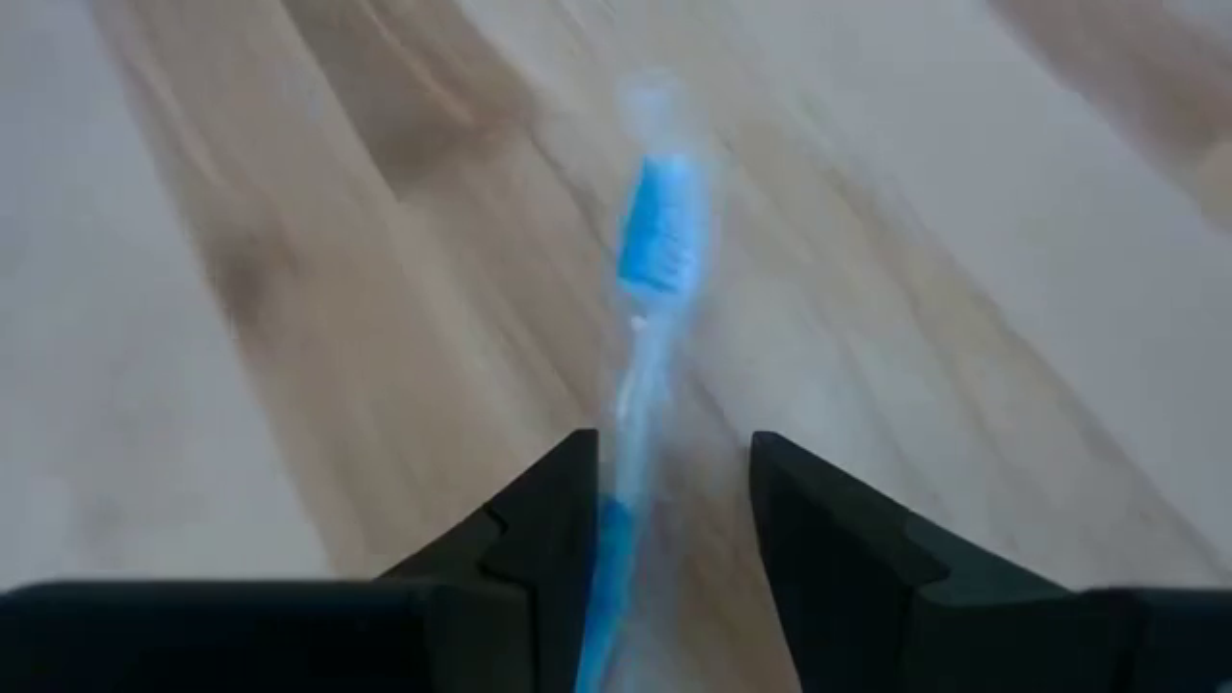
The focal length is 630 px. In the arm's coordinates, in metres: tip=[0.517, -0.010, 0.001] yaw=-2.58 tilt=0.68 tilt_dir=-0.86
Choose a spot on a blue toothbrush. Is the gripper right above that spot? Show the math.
Blue toothbrush: pixel (645, 366)
Where the gripper would land: (676, 460)
Gap right in the picture ~ -0.005 m
Gap up in the picture ~ 0.018 m
Picture right, in the arm's axes = (cos(yaw), sin(yaw)) = (cos(-2.58), sin(-2.58)) = (-0.846, -0.533)
Picture up, in the arm's axes = (-sin(yaw), cos(yaw)) = (0.533, -0.846)
Move = gap right * picture right + gap up * picture up = -0.005 * (-0.846, -0.533) + 0.018 * (0.533, -0.846) = (0.014, -0.013) m
New position = tip + move = (0.517, -0.010) + (0.014, -0.013) = (0.531, -0.023) m
Distance to move = sqrt(0.014**2 + (-0.013)**2) = 0.019 m
Lined up (within 0.02 m)? 0.019 < 0.02, so yes
